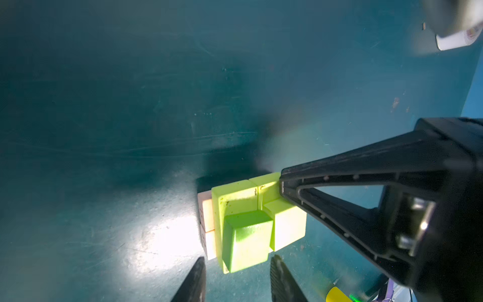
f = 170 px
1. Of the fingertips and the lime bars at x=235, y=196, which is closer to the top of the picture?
the lime bars at x=235, y=196
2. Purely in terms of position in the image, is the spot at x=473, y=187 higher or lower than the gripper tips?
higher
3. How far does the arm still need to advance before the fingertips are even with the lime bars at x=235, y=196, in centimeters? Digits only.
3.2
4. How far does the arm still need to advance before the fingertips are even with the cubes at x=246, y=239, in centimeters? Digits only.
1.6
